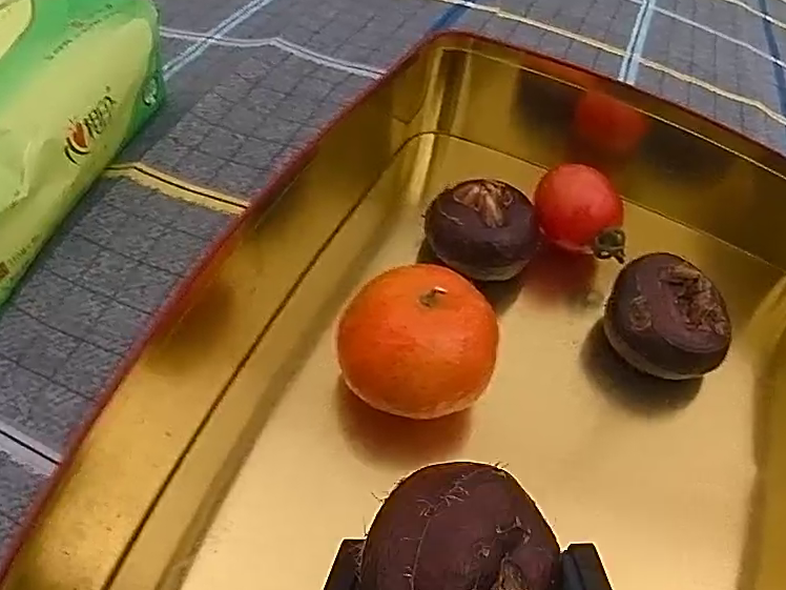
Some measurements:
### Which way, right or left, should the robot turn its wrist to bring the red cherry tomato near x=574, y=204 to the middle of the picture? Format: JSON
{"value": "right"}

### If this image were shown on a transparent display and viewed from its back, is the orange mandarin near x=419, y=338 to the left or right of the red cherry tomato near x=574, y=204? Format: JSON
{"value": "right"}

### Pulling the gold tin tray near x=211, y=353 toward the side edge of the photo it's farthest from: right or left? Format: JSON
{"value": "right"}

